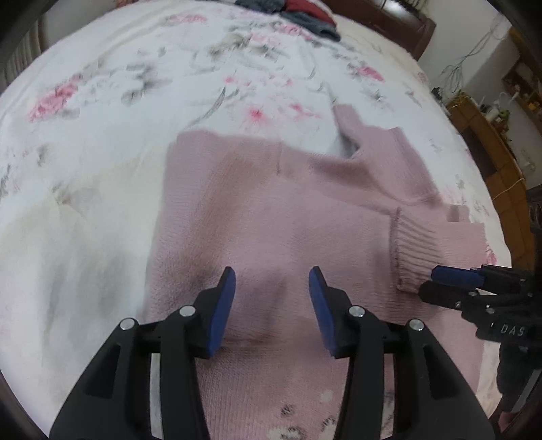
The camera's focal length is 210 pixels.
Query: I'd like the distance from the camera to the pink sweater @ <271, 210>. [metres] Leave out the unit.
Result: 0.163
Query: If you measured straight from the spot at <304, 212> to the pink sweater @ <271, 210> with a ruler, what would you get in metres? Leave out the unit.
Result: 0.030
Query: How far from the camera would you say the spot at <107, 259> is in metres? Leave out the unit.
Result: 0.104
